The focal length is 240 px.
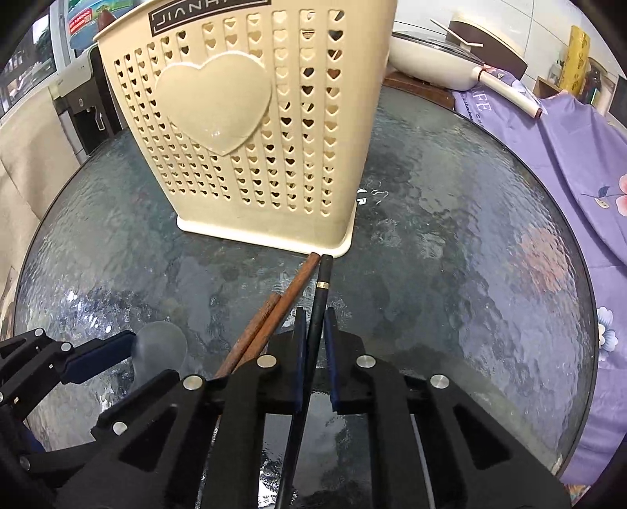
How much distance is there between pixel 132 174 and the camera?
22.1 centimetres

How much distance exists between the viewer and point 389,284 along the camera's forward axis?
0.478 feet

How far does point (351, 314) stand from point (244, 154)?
10.3 cm

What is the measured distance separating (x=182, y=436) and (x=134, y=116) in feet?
0.463

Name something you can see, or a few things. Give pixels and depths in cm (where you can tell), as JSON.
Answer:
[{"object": "black chopstick", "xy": [319, 298], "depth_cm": 12.4}, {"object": "cream pan", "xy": [431, 55]}, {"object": "purple flowered cloth", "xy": [568, 165]}]

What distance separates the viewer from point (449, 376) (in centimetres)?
11.0

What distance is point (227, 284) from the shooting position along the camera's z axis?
0.472ft

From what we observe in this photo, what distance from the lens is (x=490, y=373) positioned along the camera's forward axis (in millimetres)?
108

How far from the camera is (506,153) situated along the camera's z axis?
27.8 cm

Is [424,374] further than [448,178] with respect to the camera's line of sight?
No

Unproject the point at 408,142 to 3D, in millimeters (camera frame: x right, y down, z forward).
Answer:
(114, -133, 254)

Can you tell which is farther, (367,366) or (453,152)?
(453,152)

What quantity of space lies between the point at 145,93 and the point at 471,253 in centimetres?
23.4

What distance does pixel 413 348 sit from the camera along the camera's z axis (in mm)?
122

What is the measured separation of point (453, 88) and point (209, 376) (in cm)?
72.2

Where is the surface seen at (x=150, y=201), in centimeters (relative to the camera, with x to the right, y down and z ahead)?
(-15.7, -4.9, 19.0)

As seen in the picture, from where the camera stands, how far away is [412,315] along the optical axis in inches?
5.26
